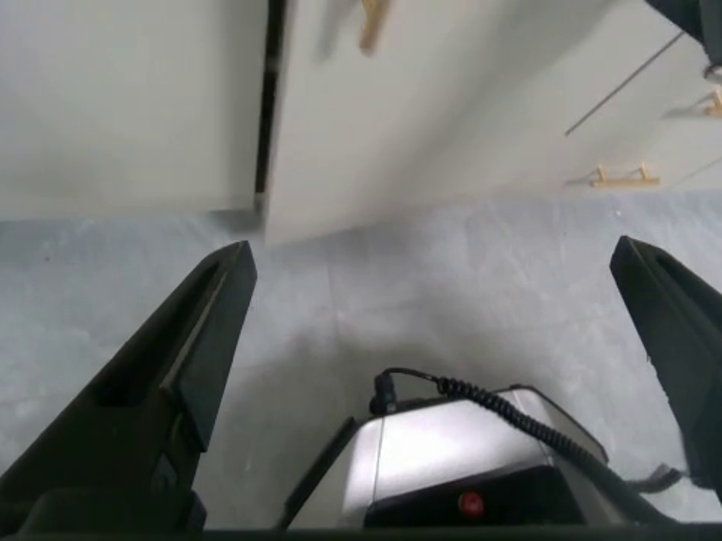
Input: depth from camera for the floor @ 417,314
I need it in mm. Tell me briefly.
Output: 862 millimetres from the camera.
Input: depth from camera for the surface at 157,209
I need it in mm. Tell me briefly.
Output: 657 millimetres from the camera.
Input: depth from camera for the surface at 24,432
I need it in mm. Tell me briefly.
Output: 695 millimetres from the camera.
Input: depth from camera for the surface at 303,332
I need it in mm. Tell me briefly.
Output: 808 millimetres from the camera.
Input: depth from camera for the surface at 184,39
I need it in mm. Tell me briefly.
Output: 382 millimetres from the camera.
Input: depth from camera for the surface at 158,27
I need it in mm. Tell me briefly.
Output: 365 millimetres from the camera.
